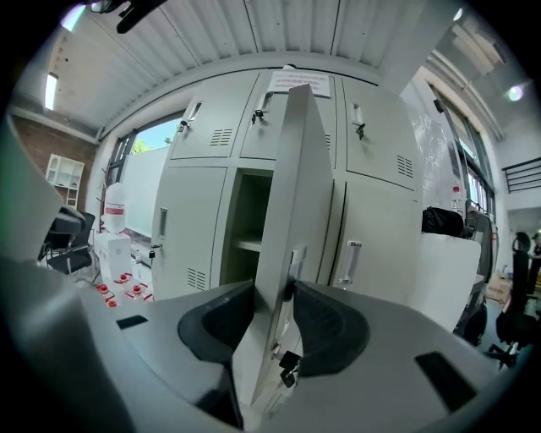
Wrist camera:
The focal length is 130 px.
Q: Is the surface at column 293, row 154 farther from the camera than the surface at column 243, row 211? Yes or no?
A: no
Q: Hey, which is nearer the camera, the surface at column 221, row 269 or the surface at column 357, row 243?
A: The surface at column 357, row 243 is in front.
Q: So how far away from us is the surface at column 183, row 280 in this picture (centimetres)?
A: 35.2cm or so.
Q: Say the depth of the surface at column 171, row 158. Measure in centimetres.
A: Looks like 38.4cm.
